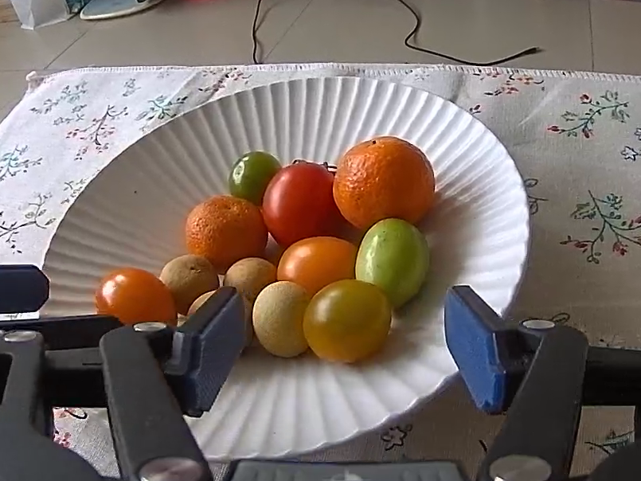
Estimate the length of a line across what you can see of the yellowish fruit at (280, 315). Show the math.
Actual size ≈ 2.8 cm
Edge pixels: (278, 356), (282, 281)
Size in pixels = sqrt((282 - 278)^2 + (356 - 281)^2) = 75 px
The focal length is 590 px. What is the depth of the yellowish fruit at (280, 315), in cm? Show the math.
Distance from the camera = focal length * actual size / size in pixels = 590 * 2.8 / 75 = 22.0 cm
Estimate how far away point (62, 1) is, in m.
1.449
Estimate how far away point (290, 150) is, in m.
0.304
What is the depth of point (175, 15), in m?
1.320
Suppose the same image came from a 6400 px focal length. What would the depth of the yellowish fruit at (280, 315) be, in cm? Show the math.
Distance from the camera = focal length * actual size / size in pixels = 6400 * 2.8 / 75 = 238.9 cm
